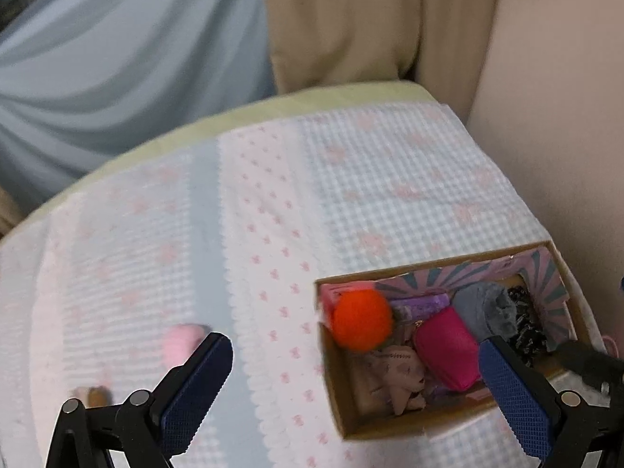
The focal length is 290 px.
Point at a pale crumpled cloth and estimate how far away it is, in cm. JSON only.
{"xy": [399, 376], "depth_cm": 29.9}
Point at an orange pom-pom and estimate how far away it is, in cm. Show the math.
Location: (361, 319)
Opposite edges: (362, 289), (362, 353)
Apparent size = 353 - 289 = 64 px
Physical size ≈ 6.7 cm
Distance = focal length · physical size / apparent size = 290 · 6.7 / 64 = 30.4 cm
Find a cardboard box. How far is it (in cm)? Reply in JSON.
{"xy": [338, 404], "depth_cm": 23.6}
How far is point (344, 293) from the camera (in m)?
0.295
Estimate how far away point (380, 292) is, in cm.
30.7
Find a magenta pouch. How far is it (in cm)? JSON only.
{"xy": [447, 347], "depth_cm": 30.1}
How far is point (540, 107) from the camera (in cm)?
45.4
